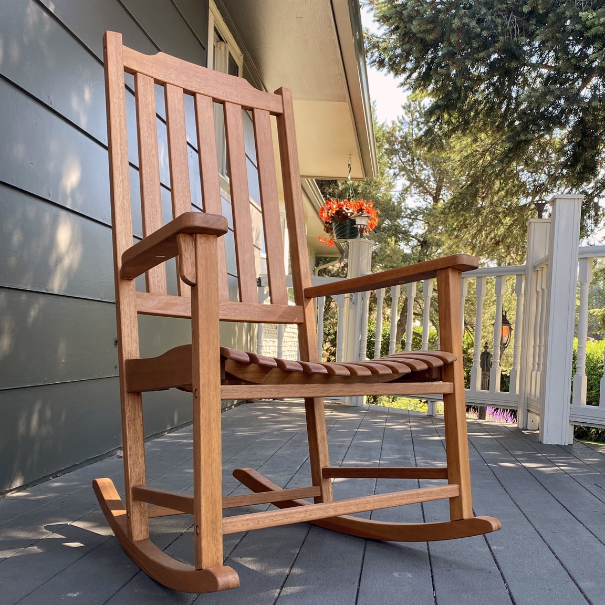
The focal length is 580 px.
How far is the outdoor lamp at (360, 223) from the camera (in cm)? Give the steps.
Edges: (360, 212), (360, 238)
Actual size: about 25.5 cm
Size in the image = 238 - 212 = 26 px
Distance = focal length * actual size / size in the image = 580 * 25.5 / 26 = 568.8 cm
